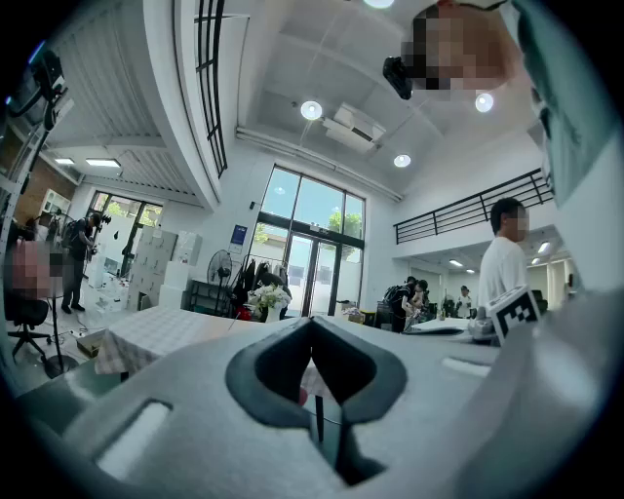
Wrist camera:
Input: Taking depth into account, what's the distance between pixel x=326, y=277 and pixel x=401, y=205? I need it in m. Use a full sentence.
Output: Measured point to point, pixel x=326, y=277 and pixel x=401, y=205 are 4.02 m apart.
Input: How far back from the lens is pixel x=326, y=277? I need it in m. Use a full sentence.
Output: Pixel x=326, y=277 sits 4.13 m from the camera.
Input: how far away is pixel x=255, y=252 from the camera in this shot
I need it in m. Use a full sentence.
Output: Seen from the camera, pixel x=255, y=252 lies at a depth of 3.53 m.
Input: Let me know the depth of pixel x=433, y=293. I need it in m. Use a full sentence.
Output: Pixel x=433, y=293 lies at roughly 5.42 m from the camera.
Input: Okay, how far behind pixel x=225, y=303 does pixel x=401, y=205 sit? I need it in m. Use a full sentence.
Output: The additional distance from the camera to pixel x=401, y=205, beyond pixel x=225, y=303, is 2.39 m.
Input: If I'm looking through this camera, how far away is pixel x=233, y=124? I need it in m. Use a full sentence.
Output: The depth of pixel x=233, y=124 is 2.87 m.
Input: Please determine how far apart pixel x=233, y=124 and pixel x=433, y=293 are. I need it in m. Use a full sentence.
Output: The segment joining pixel x=233, y=124 and pixel x=433, y=293 has a length of 9.71 m.
